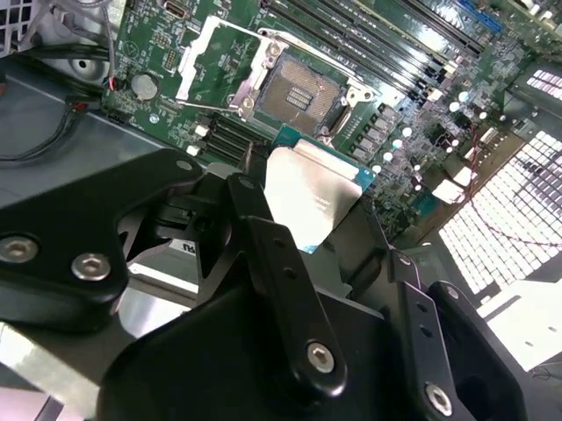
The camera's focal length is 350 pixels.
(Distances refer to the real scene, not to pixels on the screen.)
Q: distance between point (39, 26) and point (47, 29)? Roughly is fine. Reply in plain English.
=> About 5 mm apart.
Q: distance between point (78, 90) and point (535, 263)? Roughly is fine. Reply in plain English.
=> About 369 mm apart.
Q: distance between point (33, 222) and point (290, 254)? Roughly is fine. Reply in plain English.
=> About 54 mm apart.
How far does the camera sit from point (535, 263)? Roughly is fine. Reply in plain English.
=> Point (535, 263) sits about 220 mm away.
